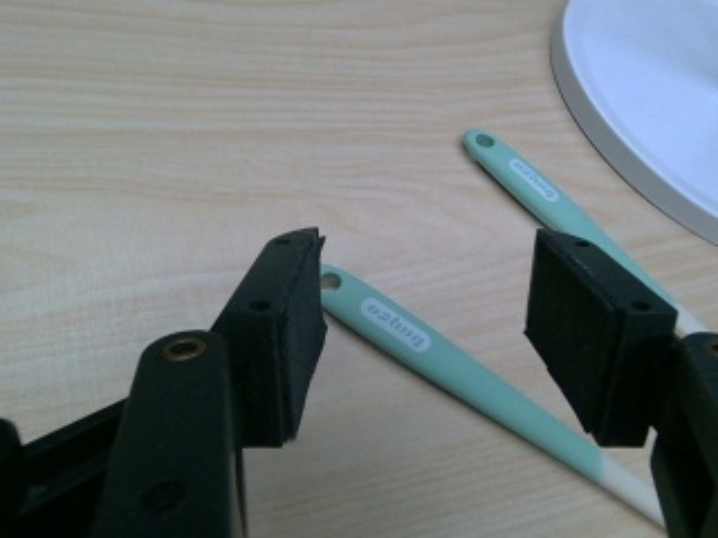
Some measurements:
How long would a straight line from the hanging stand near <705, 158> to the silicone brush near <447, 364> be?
17.0 cm
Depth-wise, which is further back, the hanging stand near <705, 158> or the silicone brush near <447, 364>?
The hanging stand
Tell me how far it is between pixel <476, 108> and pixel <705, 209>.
10.7 cm
